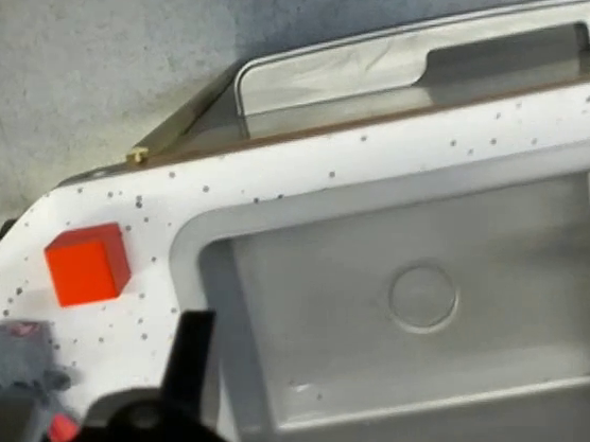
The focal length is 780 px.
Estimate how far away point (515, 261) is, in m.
0.449
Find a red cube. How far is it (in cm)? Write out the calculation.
Position in the image: (87, 265)
Edge pixels: (50, 273), (127, 258)
Size in the image = sqrt((127 - 50)^2 + (273 - 258)^2) = 78 px
Physical size: about 3.6 cm
Depth = focal length * physical size / size in the image = 780 * 3.6 / 78 = 36.0 cm
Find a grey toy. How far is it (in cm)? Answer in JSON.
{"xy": [20, 358], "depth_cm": 38.2}
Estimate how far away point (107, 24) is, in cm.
89.5
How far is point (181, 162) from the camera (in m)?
0.371
